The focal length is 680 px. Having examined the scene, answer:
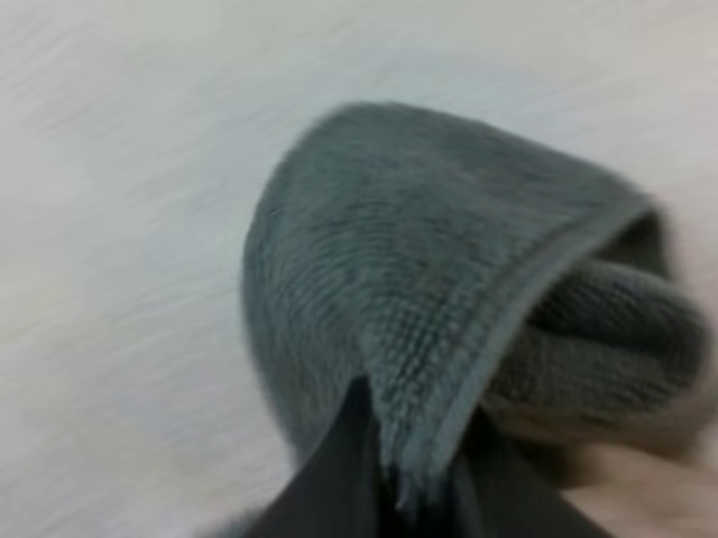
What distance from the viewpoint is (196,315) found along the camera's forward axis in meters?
0.293

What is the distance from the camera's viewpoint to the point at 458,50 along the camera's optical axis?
29.3cm

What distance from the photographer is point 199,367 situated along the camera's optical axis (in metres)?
0.288

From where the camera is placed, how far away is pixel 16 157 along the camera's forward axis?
0.334 m

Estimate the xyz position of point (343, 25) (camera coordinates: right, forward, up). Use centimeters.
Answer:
(-1.0, 30.9, 11.4)

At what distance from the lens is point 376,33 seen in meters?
0.304

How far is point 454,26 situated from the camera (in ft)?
0.973

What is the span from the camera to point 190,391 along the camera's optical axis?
286 mm

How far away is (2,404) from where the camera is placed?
306 millimetres

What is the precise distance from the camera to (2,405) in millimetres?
306
